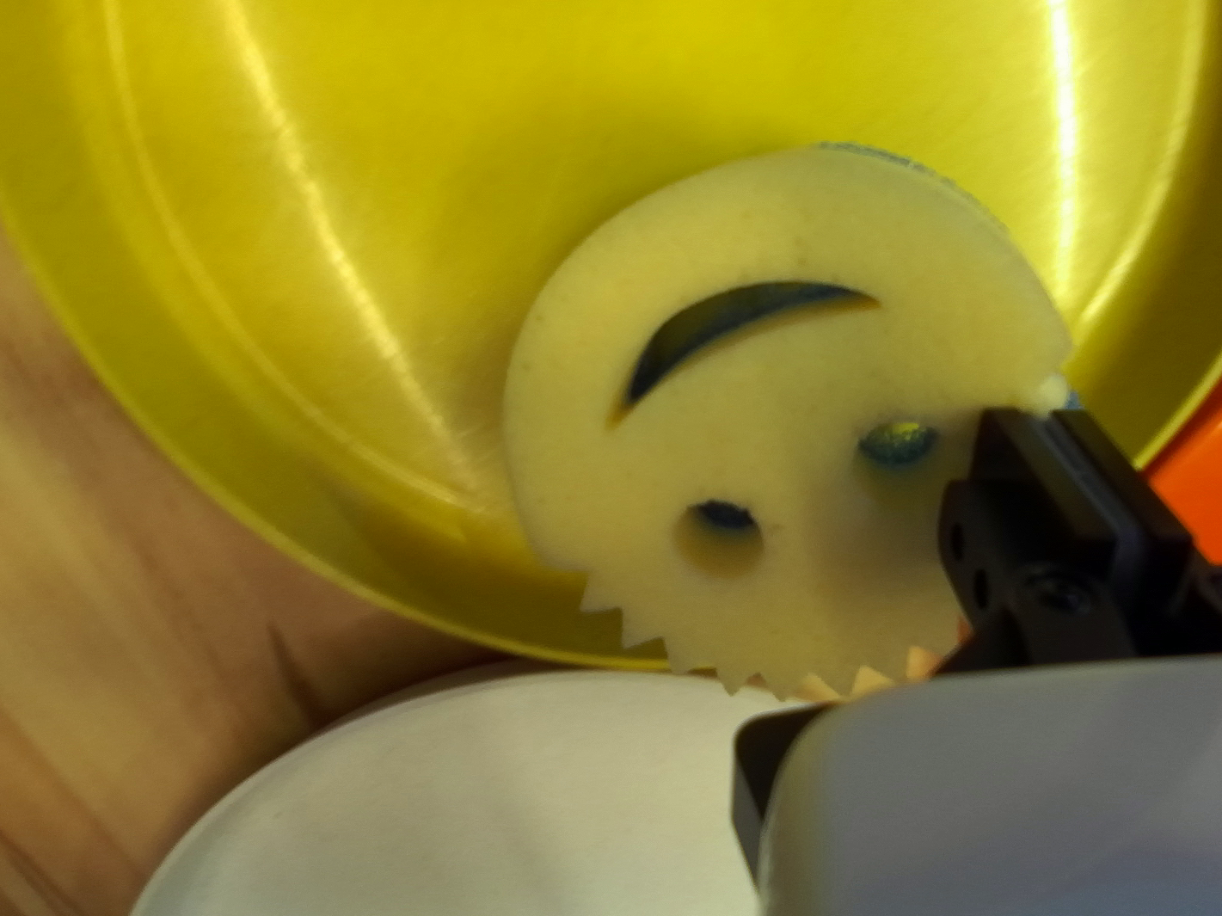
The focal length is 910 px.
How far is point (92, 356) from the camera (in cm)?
17.0
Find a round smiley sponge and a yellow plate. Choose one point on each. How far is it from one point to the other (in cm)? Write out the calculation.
Round smiley sponge: pixel (789, 321), depth ~ 14.4 cm
Yellow plate: pixel (301, 179), depth ~ 18.2 cm
Difference across the image ~ 9.8 cm
Depth difference = 18.2 - 14.4 = 3.8 cm
Distance = sqrt(difference across the image**2 + depth difference**2) = sqrt(9.8**2 + 3.8**2) = 10.5 cm
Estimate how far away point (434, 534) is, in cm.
20.9
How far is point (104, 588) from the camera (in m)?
0.214
